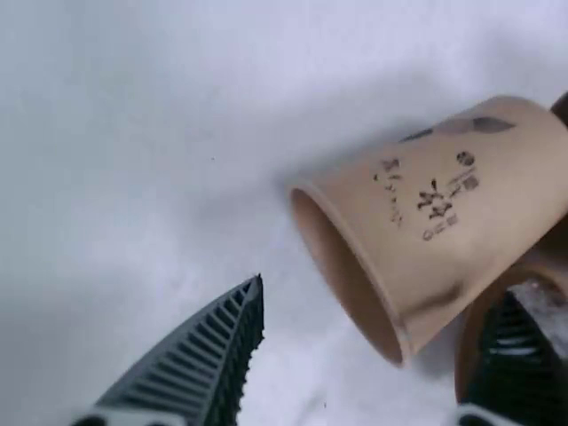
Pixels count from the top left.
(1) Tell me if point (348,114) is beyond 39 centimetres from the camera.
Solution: No
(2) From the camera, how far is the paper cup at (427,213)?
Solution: Approximately 12.4 centimetres
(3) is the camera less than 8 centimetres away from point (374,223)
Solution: No
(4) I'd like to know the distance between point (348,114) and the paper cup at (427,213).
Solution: Approximately 8.4 centimetres
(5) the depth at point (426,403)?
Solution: Approximately 18.8 centimetres
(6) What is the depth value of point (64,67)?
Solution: Approximately 18.9 centimetres
